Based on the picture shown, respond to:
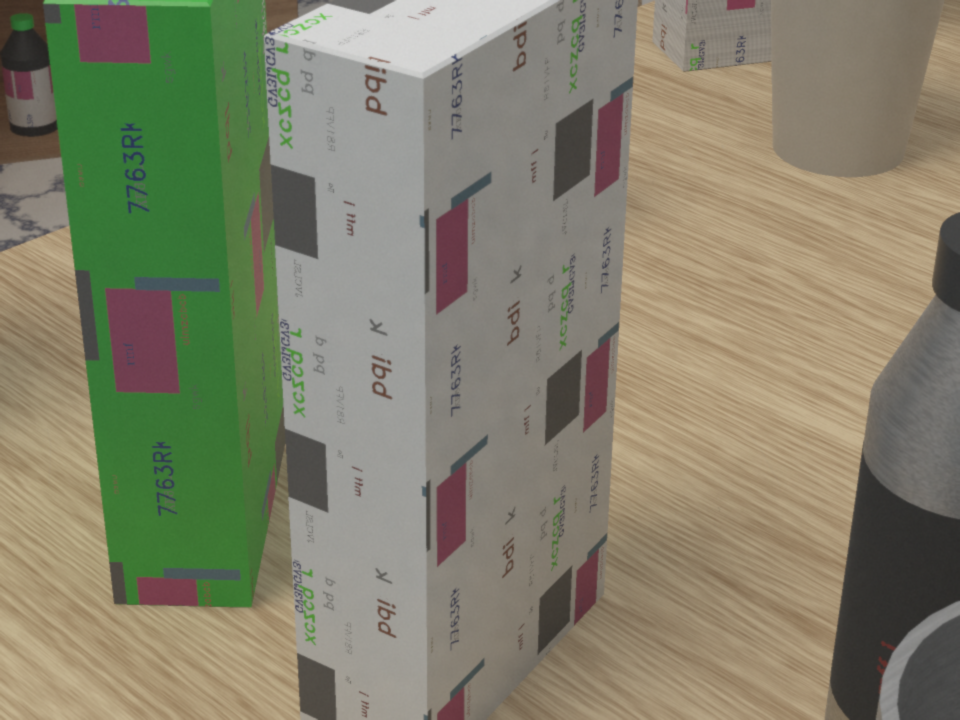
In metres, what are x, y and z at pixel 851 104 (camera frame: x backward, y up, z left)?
(-0.737, 0.102, -0.148)

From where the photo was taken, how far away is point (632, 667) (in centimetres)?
49.8

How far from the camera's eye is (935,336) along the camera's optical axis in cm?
40.8

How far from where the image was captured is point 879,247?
70.5 centimetres

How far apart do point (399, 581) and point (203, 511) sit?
0.088 m

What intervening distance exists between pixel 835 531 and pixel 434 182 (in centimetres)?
22.6

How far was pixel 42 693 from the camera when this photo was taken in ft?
1.597

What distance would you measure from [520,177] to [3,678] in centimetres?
20.2

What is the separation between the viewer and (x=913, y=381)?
41.2 centimetres

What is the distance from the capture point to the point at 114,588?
51.4 cm

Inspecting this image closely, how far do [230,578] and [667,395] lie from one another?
17.3cm

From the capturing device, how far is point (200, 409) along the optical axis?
483 millimetres

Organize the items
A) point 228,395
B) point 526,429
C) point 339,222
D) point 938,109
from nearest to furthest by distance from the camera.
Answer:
point 339,222 < point 526,429 < point 228,395 < point 938,109

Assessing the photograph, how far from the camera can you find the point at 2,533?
0.546 meters

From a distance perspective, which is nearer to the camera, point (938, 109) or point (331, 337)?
point (331, 337)

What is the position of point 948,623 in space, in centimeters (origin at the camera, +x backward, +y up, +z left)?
(-34.9, -5.0, -8.8)

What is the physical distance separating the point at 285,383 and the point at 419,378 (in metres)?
0.040

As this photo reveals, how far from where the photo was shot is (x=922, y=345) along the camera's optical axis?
41.1 centimetres

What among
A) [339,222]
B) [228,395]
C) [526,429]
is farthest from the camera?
[228,395]

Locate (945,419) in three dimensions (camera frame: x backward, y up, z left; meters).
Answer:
(-0.406, -0.013, -0.102)

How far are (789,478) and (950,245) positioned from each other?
0.610 ft

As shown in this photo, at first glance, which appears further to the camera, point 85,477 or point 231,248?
point 85,477
